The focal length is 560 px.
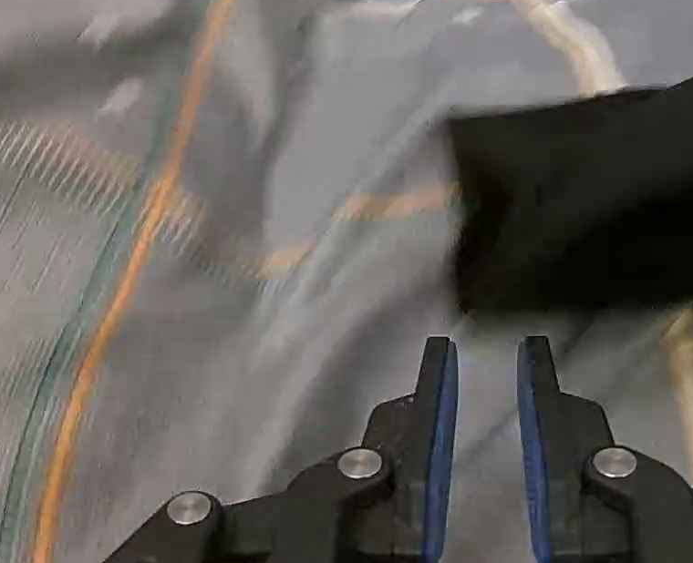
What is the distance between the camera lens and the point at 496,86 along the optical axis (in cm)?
25.7

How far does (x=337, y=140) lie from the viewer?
0.846ft

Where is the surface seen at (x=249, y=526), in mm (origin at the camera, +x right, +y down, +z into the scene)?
(-16, 37, 79)

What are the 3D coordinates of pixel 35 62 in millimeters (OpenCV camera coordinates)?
(-131, -79, 188)

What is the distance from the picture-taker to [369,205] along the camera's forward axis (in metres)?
0.214

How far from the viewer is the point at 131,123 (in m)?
0.207

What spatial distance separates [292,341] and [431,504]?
110 millimetres

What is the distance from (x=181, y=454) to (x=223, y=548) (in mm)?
96

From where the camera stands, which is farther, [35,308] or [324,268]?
[324,268]

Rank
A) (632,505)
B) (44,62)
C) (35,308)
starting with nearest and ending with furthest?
(632,505) → (35,308) → (44,62)

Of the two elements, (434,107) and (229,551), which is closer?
(229,551)

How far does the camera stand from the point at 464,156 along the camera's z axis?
22.1cm

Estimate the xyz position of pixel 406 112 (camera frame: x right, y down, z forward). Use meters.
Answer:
(0.027, -0.079, 0.255)

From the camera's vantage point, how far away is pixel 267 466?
15.5 centimetres

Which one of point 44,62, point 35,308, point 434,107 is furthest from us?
point 434,107

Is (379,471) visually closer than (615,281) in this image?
Yes

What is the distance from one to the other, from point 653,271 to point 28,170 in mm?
218

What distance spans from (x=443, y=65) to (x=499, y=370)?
180 mm

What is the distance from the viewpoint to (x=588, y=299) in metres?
0.170

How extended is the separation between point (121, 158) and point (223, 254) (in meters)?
0.054

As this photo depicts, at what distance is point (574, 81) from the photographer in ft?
0.799

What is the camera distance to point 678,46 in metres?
0.246
